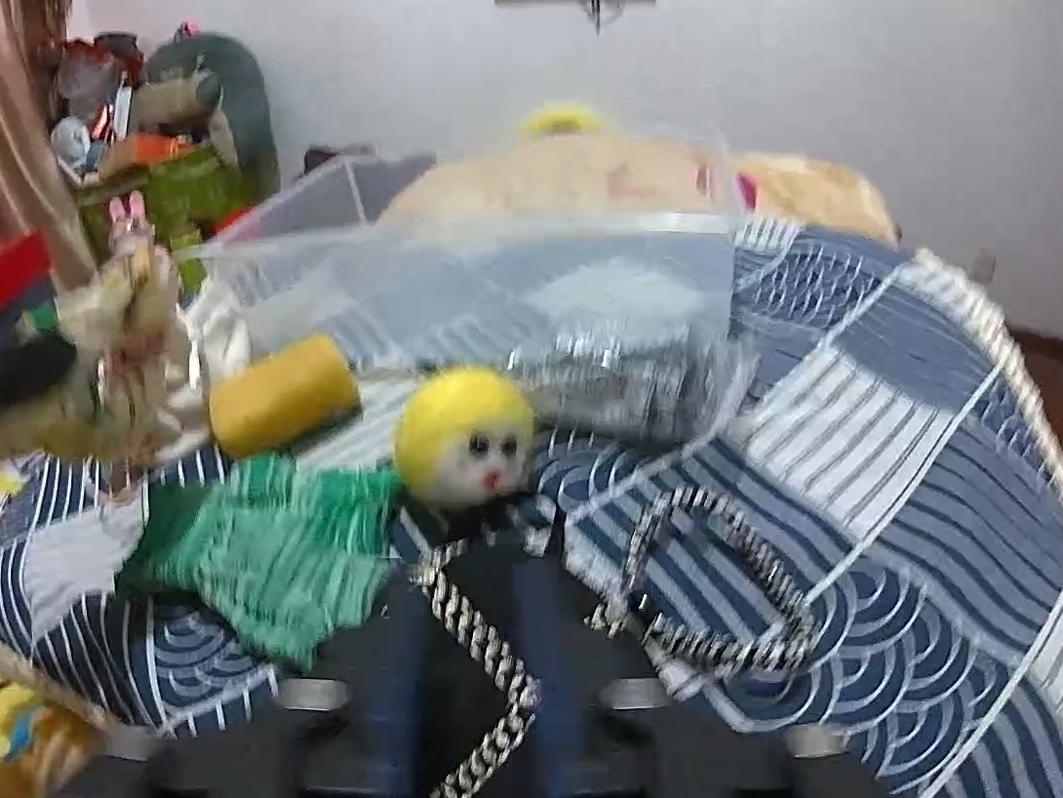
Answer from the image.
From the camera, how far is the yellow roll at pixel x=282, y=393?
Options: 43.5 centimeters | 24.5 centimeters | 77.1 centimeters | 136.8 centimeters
24.5 centimeters

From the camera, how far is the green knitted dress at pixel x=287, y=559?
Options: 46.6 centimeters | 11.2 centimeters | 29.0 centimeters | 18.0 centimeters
18.0 centimeters

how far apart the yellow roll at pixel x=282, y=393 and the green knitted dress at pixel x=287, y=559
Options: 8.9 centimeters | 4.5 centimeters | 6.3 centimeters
8.9 centimeters

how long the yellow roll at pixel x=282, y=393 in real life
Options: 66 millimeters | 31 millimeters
66 millimeters

